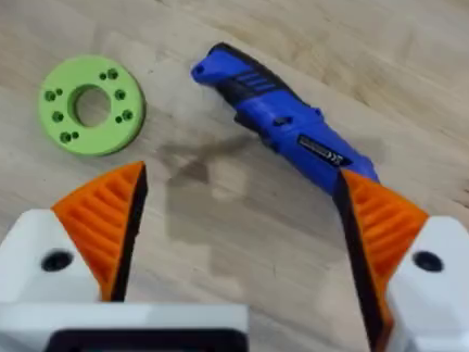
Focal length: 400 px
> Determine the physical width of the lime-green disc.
I'd put it at 79 millimetres.
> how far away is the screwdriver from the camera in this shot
About 297 millimetres from the camera.
